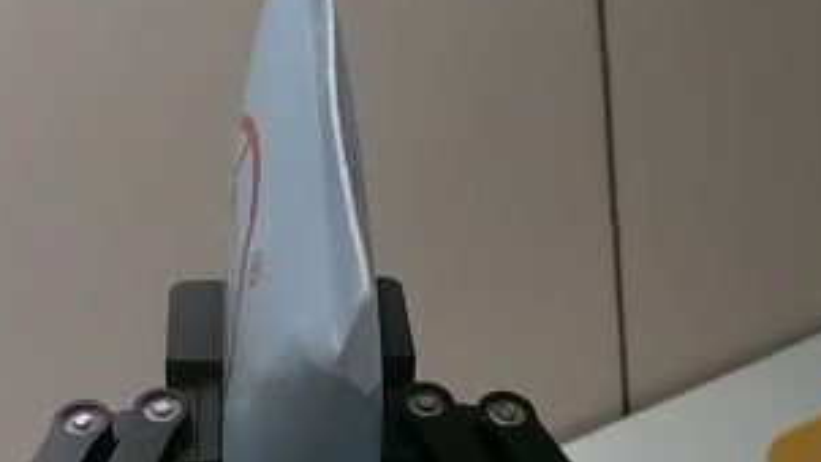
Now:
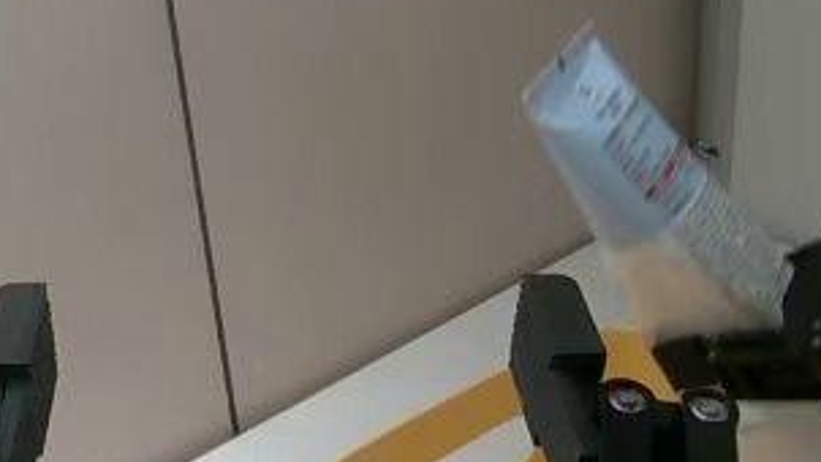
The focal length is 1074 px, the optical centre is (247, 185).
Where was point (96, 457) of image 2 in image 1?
hidden
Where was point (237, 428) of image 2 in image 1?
[628, 408]
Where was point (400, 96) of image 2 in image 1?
[813, 89]
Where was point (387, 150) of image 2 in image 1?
[795, 143]
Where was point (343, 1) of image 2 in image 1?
out of view
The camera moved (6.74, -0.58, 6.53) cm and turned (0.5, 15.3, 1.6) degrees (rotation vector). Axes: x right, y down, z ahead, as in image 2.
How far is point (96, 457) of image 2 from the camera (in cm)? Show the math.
Match in image 1: hidden, so can't triangulate
Depth ≈ 61.5 cm
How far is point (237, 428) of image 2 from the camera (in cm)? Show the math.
Match in image 1: (628, 408)
Lens distortion: small
Without the rotation = (628, 408) rotated by (-0.5, -15.3, -1.6) degrees = (333, 399)
Disparity in x = 333 - 237 = 96 px
Pixels from centre = 333 - 247 = 86 px
Depth = (focal length * move right - pixels from centre * move ahead) / disparity = (1074 * 6.74 - 86 * 6.53) / 96 = (7238.76 - 561.58) / 96 = 6677.18 / 96 = 69.6 cm
